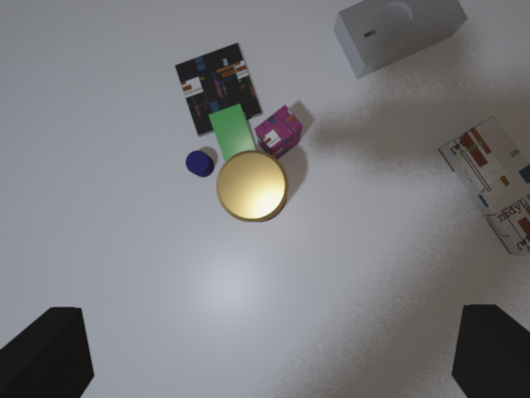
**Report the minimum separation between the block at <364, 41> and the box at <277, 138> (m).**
0.115

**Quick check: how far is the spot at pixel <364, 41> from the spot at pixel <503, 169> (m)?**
0.232

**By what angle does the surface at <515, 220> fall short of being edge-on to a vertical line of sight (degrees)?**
90

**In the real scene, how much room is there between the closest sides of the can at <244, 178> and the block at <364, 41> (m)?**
0.168

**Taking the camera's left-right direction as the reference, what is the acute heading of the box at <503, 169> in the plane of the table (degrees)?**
58

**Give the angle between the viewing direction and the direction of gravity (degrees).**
5

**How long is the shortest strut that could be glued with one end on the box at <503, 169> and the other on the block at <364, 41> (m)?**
0.121

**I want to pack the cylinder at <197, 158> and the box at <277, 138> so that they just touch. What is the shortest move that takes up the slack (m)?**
0.066

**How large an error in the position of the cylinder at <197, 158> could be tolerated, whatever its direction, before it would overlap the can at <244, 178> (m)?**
0.034

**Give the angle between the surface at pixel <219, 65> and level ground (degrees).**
0

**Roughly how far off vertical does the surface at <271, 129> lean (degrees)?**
90

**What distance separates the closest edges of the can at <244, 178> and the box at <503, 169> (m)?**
0.205

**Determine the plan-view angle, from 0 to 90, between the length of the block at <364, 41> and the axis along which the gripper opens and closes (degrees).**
23

